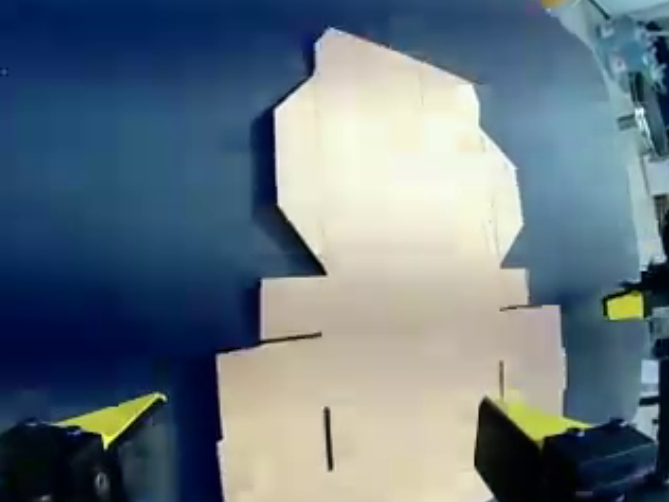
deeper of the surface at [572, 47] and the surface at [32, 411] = surface at [572, 47]
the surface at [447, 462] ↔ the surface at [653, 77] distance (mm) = 4000
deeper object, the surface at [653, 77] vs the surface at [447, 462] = surface at [653, 77]
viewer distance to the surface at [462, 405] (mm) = 344
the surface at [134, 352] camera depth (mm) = 210
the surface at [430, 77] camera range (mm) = 369
